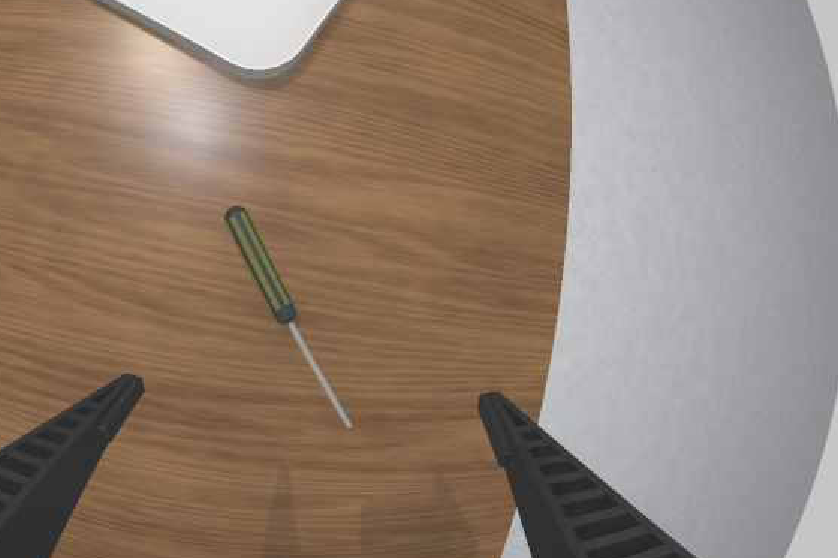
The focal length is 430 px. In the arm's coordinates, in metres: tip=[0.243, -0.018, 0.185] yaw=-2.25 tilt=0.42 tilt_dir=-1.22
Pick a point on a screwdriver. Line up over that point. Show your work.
Screwdriver: at (271, 284)
Going straight down, the gripper lands at: (272, 317)
Offset right in the image ≈ -0.001 m
Offset up in the image ≈ 0.019 m
Image right, in the arm's axes = (cos(yaw), sin(yaw)) = (cos(-2.25), sin(-2.25)) = (-0.628, -0.778)
Image up, in the arm's axes = (-sin(yaw), cos(yaw)) = (0.778, -0.628)
Move = offset right × image right + offset up × image up = -0.001 × (-0.628, -0.778) + 0.019 × (0.778, -0.628) = (0.015, -0.011) m
New position = tip + move = (0.243, -0.018) + (0.015, -0.011) = (0.258, -0.029) m
Length of the move = √(0.015² + (-0.011)²) = 0.019 m
Lined up before the move (within 0.02 m)? 0.019 < 0.02, so yes
